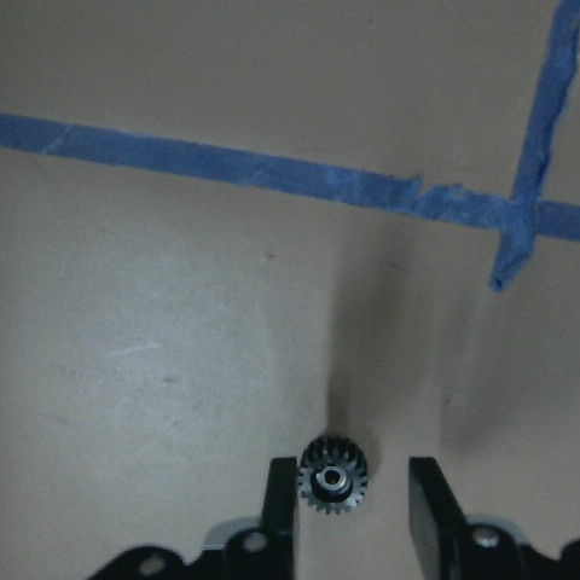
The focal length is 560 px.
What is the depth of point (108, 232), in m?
0.174
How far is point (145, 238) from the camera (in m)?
0.173
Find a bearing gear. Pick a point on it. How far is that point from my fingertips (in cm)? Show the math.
Where the fingertips would meet: pixel (351, 492), depth ≈ 16.0 cm
Bearing gear: pixel (334, 465), depth ≈ 17.3 cm
Ahead = object depth − fingertip depth = 17.3 − 16.0 = 1.3 cm
Right of the fingertips ≈ -0.5 cm
Down from the fingertips ≈ -0.4 cm
Straight-line distance = √(ahead² + right² + down²) = √(1.3² + (-0.5)² + (-0.4)²) = 1.4 cm
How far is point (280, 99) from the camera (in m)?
0.161
